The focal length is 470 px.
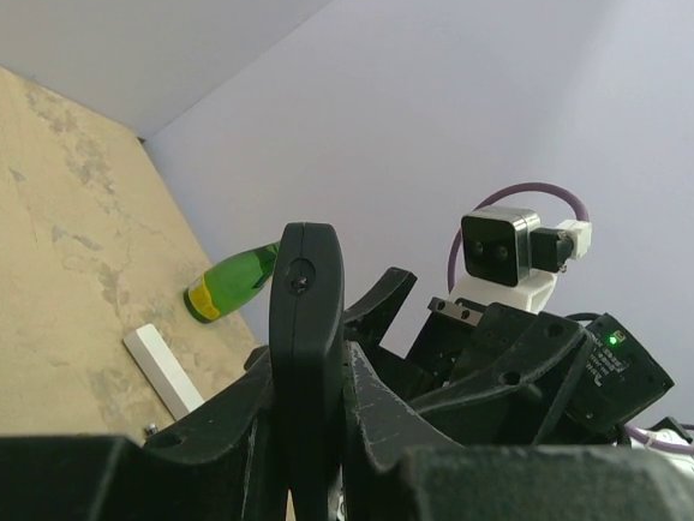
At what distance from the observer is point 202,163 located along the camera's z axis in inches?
33.92

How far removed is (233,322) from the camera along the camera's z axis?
2.455ft

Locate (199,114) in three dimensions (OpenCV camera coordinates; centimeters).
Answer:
(-27.2, -26.9, 86.9)

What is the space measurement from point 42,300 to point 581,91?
2.617ft

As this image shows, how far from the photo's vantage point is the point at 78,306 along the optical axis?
1.475ft

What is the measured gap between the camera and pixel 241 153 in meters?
0.85

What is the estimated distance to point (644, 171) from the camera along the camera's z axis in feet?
2.41

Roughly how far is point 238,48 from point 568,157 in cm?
57.9

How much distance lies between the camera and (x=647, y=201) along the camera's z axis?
0.73 metres

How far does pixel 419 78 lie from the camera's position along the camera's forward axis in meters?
0.80

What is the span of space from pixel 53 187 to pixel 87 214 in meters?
0.05

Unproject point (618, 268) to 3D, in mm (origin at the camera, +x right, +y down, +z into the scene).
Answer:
(428, 12, 734)

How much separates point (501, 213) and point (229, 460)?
234 mm

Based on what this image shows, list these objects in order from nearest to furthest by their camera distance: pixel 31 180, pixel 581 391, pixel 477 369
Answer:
pixel 477 369 → pixel 581 391 → pixel 31 180

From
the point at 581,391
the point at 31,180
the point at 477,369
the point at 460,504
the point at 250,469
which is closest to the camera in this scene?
the point at 460,504

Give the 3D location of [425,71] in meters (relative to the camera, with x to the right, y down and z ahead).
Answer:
(0.133, -0.321, 0.803)

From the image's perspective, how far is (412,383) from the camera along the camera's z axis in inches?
10.38

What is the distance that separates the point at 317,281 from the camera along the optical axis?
0.290 feet

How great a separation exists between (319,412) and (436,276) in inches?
27.90

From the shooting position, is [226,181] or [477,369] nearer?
[477,369]

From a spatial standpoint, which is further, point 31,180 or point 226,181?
point 226,181

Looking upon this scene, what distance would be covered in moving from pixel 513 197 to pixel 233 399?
74.4 cm
